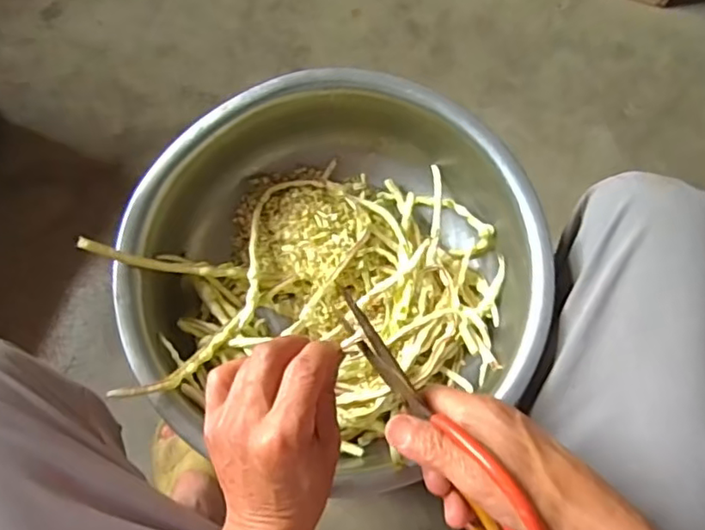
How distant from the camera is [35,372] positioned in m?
0.393

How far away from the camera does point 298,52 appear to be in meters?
1.058

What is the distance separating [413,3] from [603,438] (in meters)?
0.926

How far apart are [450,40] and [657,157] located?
1.357ft

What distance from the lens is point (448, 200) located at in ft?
1.848

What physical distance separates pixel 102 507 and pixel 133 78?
0.839m

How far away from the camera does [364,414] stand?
1.643 ft

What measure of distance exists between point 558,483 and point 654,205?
234mm

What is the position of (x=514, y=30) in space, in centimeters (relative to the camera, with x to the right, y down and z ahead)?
(29.6, -42.8, 109.3)

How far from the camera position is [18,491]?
1.112 ft

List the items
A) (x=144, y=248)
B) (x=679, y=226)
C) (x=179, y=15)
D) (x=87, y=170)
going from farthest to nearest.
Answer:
(x=179, y=15) > (x=87, y=170) > (x=144, y=248) > (x=679, y=226)

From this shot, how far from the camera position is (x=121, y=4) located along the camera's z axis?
1.079 m

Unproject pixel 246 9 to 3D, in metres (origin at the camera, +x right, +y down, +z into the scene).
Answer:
(-0.194, -0.467, 1.095)

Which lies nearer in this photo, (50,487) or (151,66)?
(50,487)

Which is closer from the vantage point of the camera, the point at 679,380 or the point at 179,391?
the point at 679,380

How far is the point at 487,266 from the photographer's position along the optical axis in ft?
1.827

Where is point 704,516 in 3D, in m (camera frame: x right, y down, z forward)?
(0.229, 0.164, 0.390)

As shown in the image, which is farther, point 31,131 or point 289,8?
point 289,8

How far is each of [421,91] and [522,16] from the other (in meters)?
0.715

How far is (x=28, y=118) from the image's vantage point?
998 mm

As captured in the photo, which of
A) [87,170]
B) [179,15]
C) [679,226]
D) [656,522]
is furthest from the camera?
[179,15]

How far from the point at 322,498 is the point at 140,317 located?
0.712 ft

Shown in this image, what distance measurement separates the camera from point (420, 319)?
1.722ft
